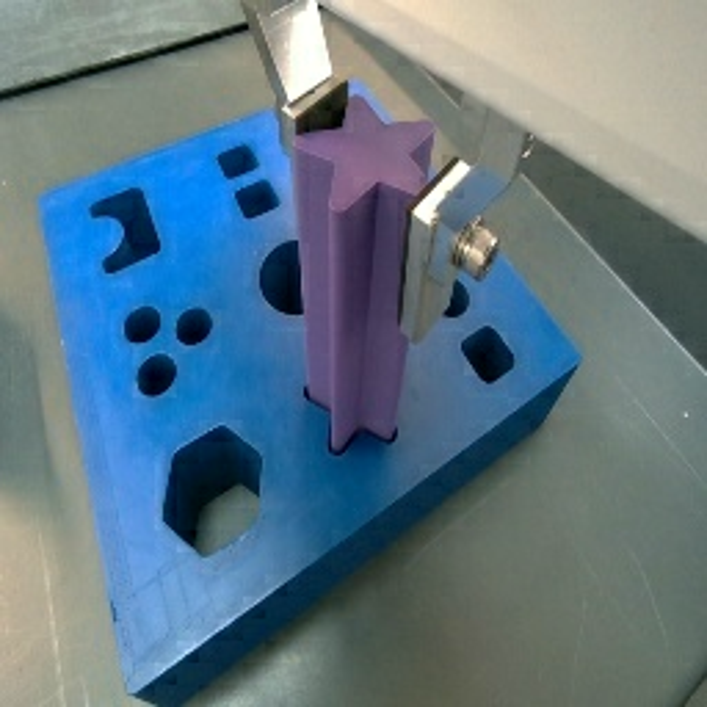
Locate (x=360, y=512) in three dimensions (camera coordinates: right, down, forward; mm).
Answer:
(6, 50, 180)

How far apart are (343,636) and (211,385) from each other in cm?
10.9

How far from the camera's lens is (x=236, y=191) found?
26.7 centimetres

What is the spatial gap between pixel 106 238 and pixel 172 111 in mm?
191

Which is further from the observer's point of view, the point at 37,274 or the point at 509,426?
the point at 37,274

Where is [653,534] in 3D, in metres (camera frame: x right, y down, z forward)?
(0.167, 0.074, 0.232)

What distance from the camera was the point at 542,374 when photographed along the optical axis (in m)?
0.215

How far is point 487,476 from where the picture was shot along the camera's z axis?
0.797 feet

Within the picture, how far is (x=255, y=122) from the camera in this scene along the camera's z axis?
0.983 feet

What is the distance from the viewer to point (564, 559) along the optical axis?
0.223 meters

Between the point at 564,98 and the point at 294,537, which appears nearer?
the point at 564,98

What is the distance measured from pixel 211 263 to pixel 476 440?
0.512 ft

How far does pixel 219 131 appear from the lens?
294 millimetres

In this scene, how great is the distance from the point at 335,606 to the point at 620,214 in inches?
11.25

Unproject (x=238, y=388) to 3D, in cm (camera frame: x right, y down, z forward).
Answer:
(-5.0, 1.2, 20.3)

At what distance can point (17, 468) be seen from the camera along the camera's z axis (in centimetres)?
23.3

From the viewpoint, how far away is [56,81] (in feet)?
1.338

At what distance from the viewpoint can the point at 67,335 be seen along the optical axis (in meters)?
0.213

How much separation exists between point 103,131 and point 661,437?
0.460 meters

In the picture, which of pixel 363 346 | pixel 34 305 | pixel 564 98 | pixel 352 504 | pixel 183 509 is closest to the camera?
pixel 564 98

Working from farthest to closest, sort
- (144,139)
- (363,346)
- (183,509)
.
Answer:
(144,139) → (183,509) → (363,346)

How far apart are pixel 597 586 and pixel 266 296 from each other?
0.212 meters

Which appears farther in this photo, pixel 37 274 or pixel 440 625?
pixel 37 274
